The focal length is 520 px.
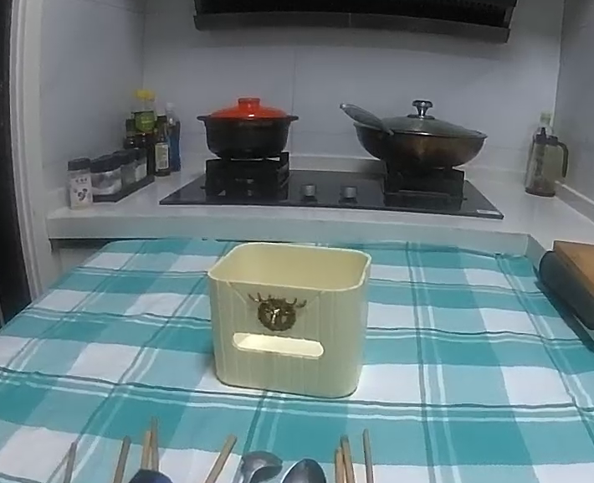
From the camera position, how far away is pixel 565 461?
1.318 feet

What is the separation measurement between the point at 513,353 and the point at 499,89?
3.456ft

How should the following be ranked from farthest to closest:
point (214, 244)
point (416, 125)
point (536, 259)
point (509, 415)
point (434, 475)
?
point (416, 125), point (214, 244), point (536, 259), point (509, 415), point (434, 475)

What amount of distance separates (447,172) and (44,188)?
36.32 inches

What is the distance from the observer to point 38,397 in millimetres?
519

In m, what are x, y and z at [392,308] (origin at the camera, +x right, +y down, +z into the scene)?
(0.139, 0.097, 0.734)

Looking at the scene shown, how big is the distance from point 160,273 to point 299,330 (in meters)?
0.444

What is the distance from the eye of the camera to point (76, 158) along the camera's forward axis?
1176 millimetres

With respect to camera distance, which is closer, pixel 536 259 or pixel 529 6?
pixel 536 259

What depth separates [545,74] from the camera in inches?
53.67

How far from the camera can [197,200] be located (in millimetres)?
1118

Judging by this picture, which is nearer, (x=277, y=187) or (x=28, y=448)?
(x=28, y=448)

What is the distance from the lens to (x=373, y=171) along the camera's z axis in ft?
4.934

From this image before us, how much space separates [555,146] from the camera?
1.272 metres

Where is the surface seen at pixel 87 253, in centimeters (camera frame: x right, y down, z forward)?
(-47.0, 1.2, 108.5)

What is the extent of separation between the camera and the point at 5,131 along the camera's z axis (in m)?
0.941

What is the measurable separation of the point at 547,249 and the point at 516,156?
70.6cm
